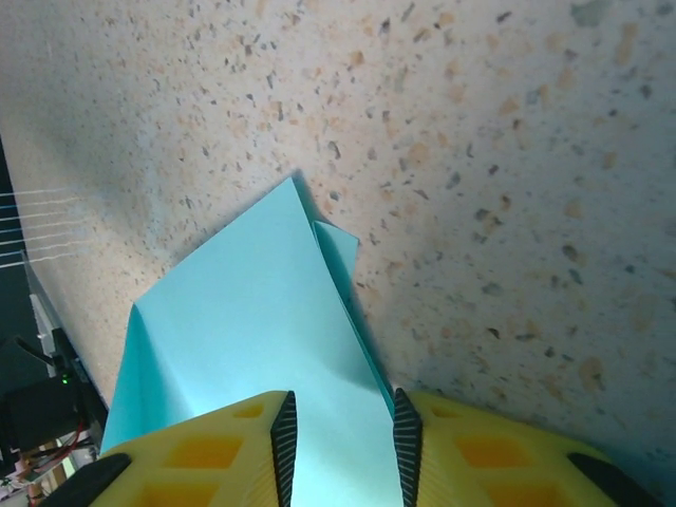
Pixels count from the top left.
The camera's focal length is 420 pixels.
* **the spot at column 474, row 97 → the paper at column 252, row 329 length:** 9.8 cm.
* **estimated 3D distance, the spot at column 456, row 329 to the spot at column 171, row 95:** 13.0 cm.
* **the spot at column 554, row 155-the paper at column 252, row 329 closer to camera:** The spot at column 554, row 155.
